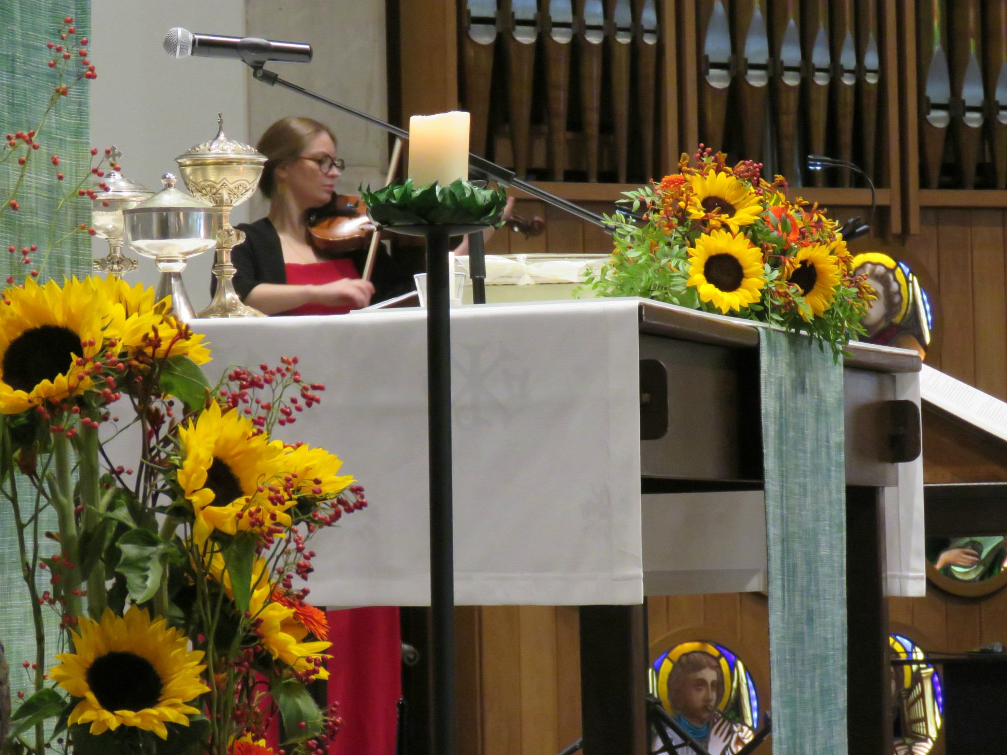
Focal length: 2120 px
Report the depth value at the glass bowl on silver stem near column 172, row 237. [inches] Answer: 138.3 in
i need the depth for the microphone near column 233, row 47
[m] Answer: 3.409 m
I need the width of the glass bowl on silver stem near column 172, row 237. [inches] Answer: 6.2 in
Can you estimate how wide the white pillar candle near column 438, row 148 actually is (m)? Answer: 0.076 m
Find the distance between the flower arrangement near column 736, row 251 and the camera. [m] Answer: 3.438 m
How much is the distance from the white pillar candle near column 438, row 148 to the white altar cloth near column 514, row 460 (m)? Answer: 0.578 m
